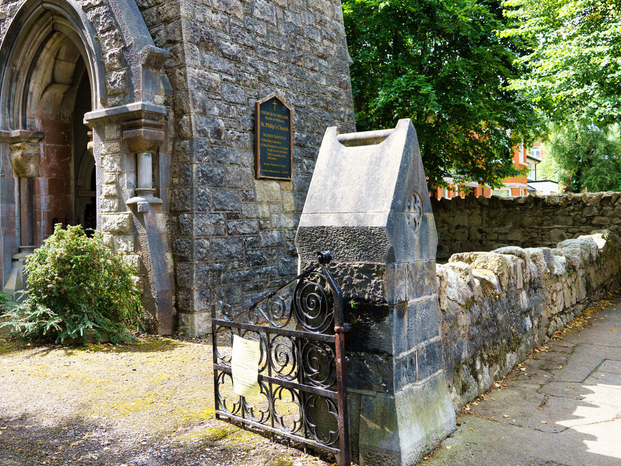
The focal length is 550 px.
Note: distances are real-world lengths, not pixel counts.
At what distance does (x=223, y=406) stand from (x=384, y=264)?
177 centimetres

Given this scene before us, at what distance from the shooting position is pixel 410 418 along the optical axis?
3.17 meters

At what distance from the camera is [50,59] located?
8089 millimetres

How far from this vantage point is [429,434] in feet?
10.9

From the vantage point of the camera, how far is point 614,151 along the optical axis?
28.8m

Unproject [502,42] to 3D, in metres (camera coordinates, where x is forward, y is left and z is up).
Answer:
(13.75, -4.73, 4.71)

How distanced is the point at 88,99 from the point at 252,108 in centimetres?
372

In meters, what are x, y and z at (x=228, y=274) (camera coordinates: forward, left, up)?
(6.92, 1.04, -0.52)

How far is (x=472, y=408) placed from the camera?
13.4 ft

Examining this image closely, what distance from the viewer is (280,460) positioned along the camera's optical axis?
325 cm

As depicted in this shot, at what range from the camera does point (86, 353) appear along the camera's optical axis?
5.66 m

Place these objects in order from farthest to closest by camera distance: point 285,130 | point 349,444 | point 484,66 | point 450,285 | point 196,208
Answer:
point 484,66 > point 285,130 > point 196,208 > point 450,285 > point 349,444

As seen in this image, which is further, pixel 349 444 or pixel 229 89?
pixel 229 89

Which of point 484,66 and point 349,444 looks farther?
point 484,66

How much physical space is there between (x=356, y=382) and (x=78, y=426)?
199 cm

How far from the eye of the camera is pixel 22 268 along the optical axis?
7.98 m

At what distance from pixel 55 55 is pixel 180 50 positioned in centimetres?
285

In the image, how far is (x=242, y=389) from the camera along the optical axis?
11.9 ft

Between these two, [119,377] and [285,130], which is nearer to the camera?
[119,377]

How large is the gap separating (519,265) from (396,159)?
2.74 metres

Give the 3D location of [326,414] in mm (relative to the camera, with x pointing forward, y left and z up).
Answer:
(3305, -91, -1081)

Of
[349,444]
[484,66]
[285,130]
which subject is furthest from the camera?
[484,66]

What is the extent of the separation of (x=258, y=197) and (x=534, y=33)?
683 centimetres
